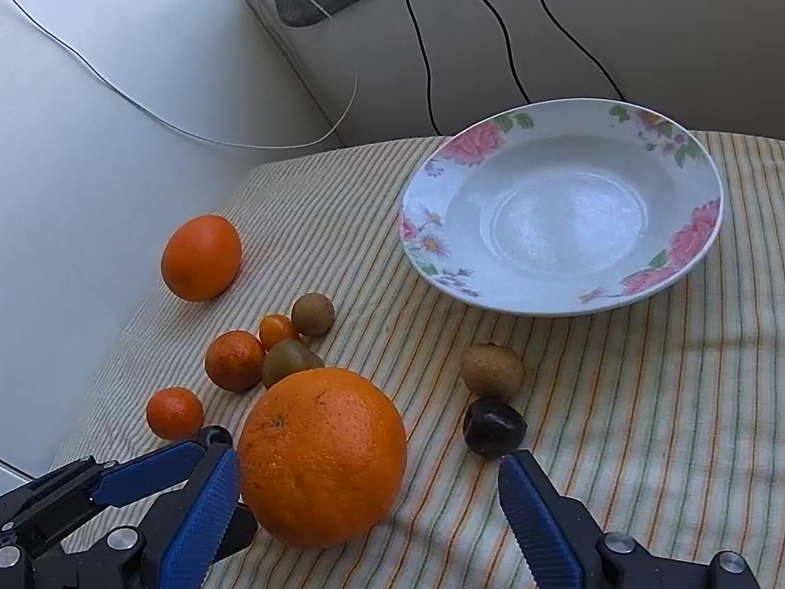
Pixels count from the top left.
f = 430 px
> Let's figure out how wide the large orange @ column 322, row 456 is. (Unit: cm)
Approximately 6.3 cm
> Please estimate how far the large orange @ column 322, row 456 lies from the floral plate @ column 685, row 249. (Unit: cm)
Approximately 16.7 cm
